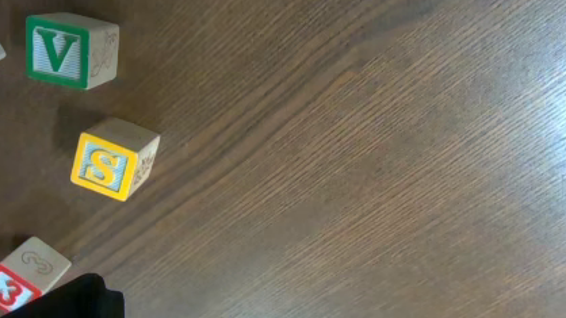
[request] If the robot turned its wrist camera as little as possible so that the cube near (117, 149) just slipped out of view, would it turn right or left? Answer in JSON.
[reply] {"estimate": "right"}
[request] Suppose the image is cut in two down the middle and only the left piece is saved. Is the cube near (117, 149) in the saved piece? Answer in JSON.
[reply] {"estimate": "yes"}
